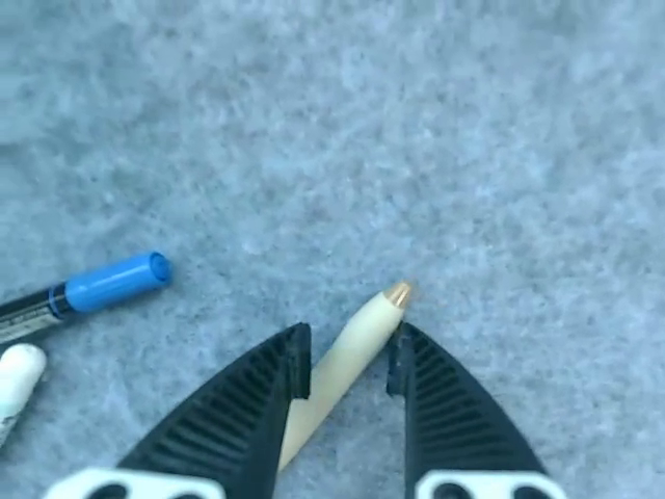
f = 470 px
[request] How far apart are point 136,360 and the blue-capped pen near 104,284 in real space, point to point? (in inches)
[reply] about 1.1 inches
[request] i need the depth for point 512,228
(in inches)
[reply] about 4.4 inches
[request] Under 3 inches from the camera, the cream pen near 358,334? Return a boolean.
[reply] false
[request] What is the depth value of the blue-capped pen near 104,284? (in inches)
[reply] about 4.7 inches
